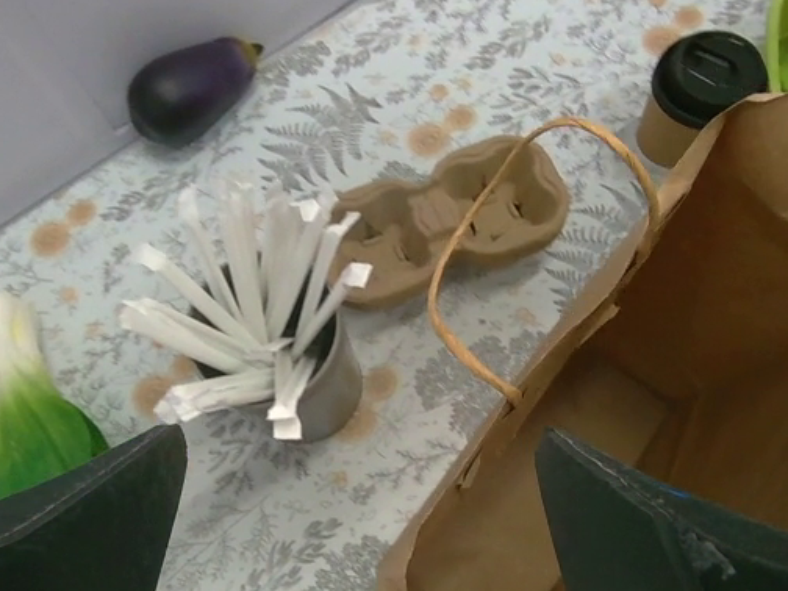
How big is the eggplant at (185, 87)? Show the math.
Physical size ≈ 13.4 cm
Edge pixels: (140, 134), (236, 37)
Apparent size = √((236 − 140)² + (134 − 37)²) = 136 px
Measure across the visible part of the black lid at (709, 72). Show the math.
Physical size ≈ 8.5 cm
Edge pixels: (657, 103), (754, 46)
Apparent size = √((754 − 657)² + (103 − 46)²) = 113 px
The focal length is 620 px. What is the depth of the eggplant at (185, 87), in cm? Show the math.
Distance from the camera = focal length × physical size ÷ apparent size = 620 × 13.4 ÷ 136 = 61.1 cm
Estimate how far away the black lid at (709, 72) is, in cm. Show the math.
Distance from the camera = focal length × physical size ÷ apparent size = 620 × 8.5 ÷ 113 = 46.6 cm
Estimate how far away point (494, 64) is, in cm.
62.3
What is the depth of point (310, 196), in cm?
59.7
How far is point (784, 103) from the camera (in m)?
0.252
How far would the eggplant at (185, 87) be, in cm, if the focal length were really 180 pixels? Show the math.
Distance from the camera = focal length × physical size ÷ apparent size = 180 × 13.4 ÷ 136 = 17.7 cm
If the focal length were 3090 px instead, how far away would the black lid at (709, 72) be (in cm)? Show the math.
Distance from the camera = focal length × physical size ÷ apparent size = 3090 × 8.5 ÷ 113 = 232.4 cm
